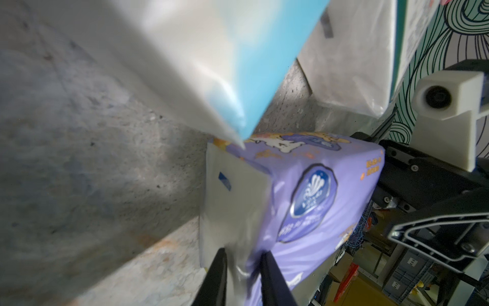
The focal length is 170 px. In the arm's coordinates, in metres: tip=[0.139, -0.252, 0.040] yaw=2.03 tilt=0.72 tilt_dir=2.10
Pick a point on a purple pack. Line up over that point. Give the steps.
Purple pack: at (289, 189)
Going straight down, the gripper lands at: (208, 217)
Error right in the picture ≈ 0.016 m
Error up in the picture ≈ 0.040 m
Picture right, in the arm's axes = (cos(yaw), sin(yaw)) = (cos(2.03), sin(2.03)) = (-0.443, 0.896)
Picture up, in the arm's axes = (-sin(yaw), cos(yaw)) = (-0.896, -0.443)
Move = error right × picture right + error up × picture up = 0.016 × (-0.443, 0.896) + 0.040 × (-0.896, -0.443) = (-0.043, -0.003) m
Goal = tip + move = (0.139, -0.252) + (-0.043, -0.003) = (0.096, -0.255) m
Distance to move = √((-0.043)² + (-0.003)²) = 0.043 m
Lined up before moving (within 0.02 m)? 0.043 ≥ 0.02, so no
